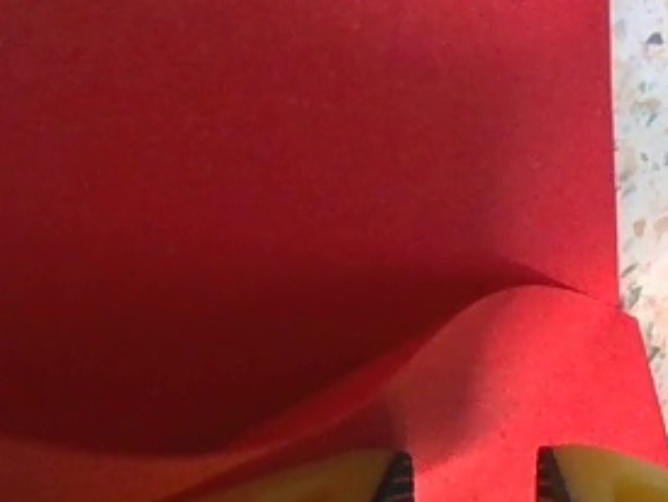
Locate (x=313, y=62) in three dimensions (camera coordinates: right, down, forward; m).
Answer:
(-0.001, -0.014, 0.068)

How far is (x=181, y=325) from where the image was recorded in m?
0.07

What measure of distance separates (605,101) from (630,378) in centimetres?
3.8

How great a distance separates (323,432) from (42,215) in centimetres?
3.3

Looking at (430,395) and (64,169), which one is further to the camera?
(430,395)

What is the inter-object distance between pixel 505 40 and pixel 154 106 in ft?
0.10

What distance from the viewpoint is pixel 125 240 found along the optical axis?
0.07m

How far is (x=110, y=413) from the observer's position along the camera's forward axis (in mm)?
72

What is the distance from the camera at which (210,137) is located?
0.07 meters

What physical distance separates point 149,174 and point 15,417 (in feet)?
0.06

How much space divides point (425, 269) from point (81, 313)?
0.098ft

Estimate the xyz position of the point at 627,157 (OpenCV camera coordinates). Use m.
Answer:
(0.030, -0.010, 0.096)

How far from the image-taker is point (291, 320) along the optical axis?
7.7 centimetres

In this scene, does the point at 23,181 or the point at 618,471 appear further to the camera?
the point at 618,471

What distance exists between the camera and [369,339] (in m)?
0.08

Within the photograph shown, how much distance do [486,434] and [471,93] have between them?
0.04 metres

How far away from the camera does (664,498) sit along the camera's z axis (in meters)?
0.08

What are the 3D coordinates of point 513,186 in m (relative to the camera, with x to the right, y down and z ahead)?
(0.016, -0.006, 0.085)

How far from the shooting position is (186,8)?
6.1cm

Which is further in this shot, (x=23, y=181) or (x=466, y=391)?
(x=466, y=391)

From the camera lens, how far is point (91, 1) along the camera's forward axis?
5.7 centimetres
